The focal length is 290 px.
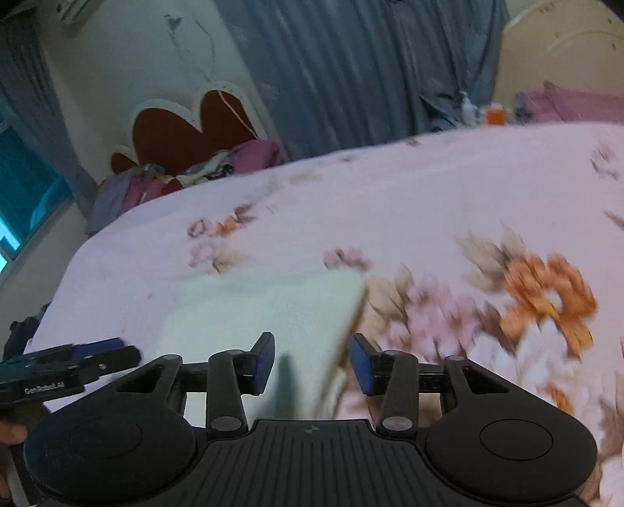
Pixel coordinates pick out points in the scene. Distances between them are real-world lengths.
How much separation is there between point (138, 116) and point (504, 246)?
6.933 feet

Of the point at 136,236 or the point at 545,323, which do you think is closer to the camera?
the point at 545,323

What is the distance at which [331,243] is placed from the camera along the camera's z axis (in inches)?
11.72

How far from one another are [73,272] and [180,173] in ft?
4.66

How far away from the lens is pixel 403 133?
1295mm

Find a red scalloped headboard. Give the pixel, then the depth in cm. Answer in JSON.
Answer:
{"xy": [187, 128], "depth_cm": 153.8}

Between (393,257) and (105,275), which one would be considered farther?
(105,275)

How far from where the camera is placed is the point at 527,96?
0.94 metres

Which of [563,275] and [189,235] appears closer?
[563,275]

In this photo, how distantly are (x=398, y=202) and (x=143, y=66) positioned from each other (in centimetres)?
189.2

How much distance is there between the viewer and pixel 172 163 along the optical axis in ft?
5.67

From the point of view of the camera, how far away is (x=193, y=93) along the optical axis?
1374 mm

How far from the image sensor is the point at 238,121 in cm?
146.6

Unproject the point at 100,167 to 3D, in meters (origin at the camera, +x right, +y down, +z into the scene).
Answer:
(-1.677, -0.803, 1.769)

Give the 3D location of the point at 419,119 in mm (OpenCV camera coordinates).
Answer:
(520, -725, 1216)

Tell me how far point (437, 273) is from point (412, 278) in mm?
21

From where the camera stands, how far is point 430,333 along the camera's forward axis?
0.630 ft

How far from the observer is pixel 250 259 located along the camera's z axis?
1.073ft
